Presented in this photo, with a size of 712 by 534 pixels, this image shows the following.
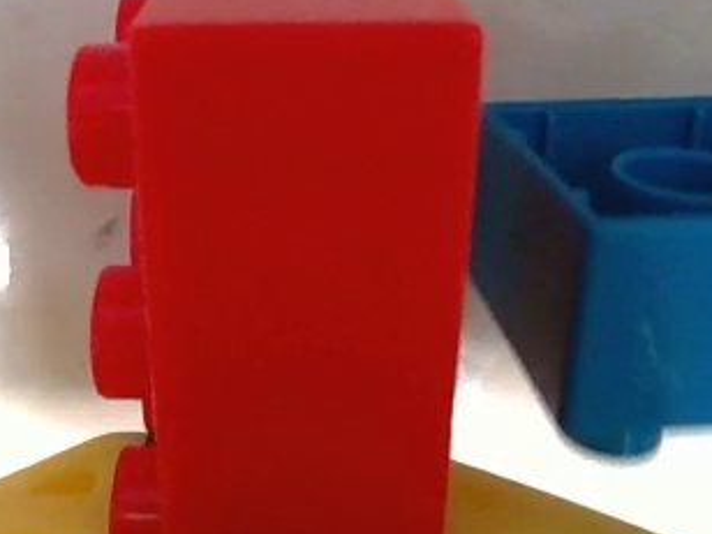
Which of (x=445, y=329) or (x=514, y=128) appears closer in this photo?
(x=445, y=329)

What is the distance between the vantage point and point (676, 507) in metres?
0.126

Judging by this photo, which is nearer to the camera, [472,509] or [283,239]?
[283,239]

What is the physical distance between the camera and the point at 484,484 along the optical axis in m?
0.084

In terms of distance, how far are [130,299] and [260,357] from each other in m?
0.014

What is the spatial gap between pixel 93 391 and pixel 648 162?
65mm

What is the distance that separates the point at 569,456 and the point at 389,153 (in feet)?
0.261

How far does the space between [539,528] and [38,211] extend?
0.058 m

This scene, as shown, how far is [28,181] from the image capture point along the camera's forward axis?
0.092m

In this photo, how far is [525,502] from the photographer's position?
81mm

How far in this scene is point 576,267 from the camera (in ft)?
0.237

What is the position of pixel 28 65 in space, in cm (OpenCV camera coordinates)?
(-3.3, -2.0, 8.7)

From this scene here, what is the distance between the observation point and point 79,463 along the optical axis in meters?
0.085

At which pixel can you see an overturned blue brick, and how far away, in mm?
(701, 269), 72 mm

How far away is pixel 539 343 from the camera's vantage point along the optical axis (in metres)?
0.081

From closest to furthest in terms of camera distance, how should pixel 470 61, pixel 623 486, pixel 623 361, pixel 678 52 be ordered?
pixel 470 61
pixel 623 361
pixel 678 52
pixel 623 486

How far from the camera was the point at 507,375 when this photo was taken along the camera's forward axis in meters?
0.113

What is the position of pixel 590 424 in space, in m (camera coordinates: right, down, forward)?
(0.019, 0.012, 0.077)

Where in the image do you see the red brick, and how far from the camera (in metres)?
(299, 294), 0.054 metres
